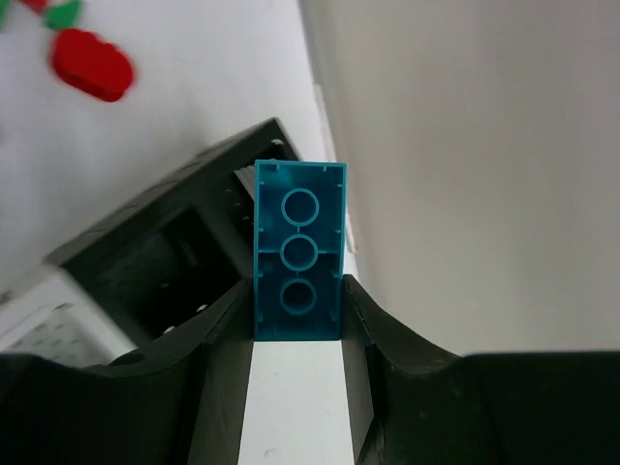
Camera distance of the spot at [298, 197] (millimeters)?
Around 133 millimeters.
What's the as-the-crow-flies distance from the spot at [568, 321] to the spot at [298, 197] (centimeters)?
About 36.0 centimeters, straight-line.
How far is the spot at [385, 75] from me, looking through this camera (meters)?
The spot at [385, 75] sits about 0.466 meters away.
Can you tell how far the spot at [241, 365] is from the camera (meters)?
The spot at [241, 365] sits about 0.114 meters away.
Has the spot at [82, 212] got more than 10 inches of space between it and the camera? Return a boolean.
True
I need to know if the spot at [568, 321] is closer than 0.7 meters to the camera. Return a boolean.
True
